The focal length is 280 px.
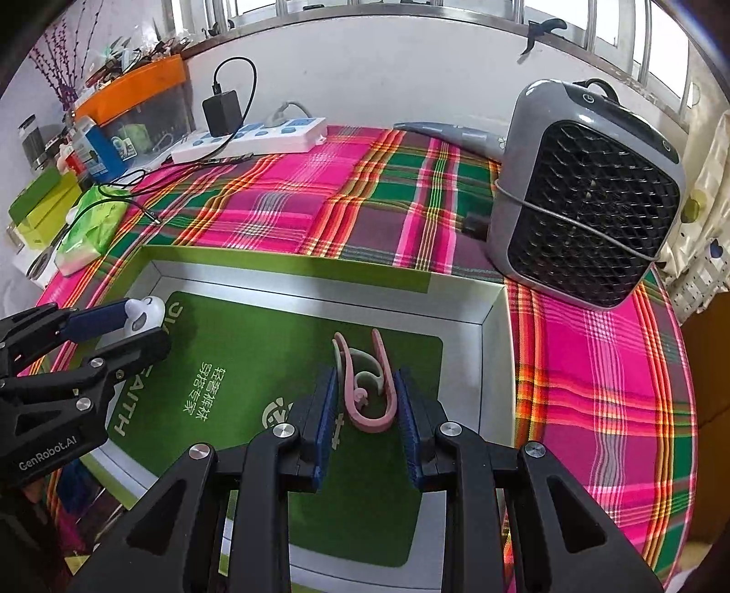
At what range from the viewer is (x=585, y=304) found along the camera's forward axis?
140mm

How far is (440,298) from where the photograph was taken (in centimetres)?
13.8

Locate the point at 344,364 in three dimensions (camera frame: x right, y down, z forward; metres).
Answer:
(-0.008, 0.026, 0.124)

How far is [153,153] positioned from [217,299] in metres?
0.522

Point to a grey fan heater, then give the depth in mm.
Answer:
[588,192], 96 mm

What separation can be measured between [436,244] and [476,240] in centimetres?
3.1

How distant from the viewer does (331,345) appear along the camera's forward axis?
0.474 feet

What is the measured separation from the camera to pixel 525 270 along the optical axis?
0.147 m

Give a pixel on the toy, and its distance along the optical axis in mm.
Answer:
(145, 313), 121 mm

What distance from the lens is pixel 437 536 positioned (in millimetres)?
88

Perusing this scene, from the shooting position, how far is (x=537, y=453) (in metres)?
0.060

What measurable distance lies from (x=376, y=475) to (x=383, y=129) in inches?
15.68

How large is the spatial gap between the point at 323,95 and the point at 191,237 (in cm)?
39.6

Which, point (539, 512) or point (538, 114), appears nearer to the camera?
point (539, 512)

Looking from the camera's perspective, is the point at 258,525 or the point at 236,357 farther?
the point at 236,357

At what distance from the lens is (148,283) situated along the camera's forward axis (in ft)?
0.559

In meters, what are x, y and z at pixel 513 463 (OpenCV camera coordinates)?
(0.043, 0.045, 0.063)

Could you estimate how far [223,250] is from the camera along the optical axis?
0.472 ft

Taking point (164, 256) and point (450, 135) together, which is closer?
point (164, 256)
